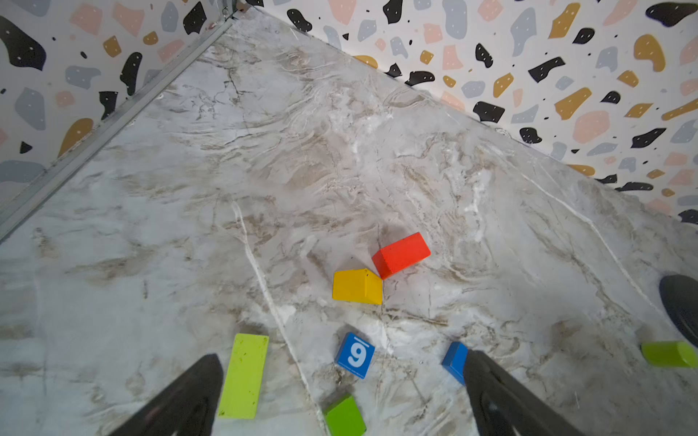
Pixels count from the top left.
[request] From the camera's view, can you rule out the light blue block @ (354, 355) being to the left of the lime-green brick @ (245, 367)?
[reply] yes
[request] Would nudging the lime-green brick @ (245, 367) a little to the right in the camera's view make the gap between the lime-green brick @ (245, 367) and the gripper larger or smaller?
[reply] smaller
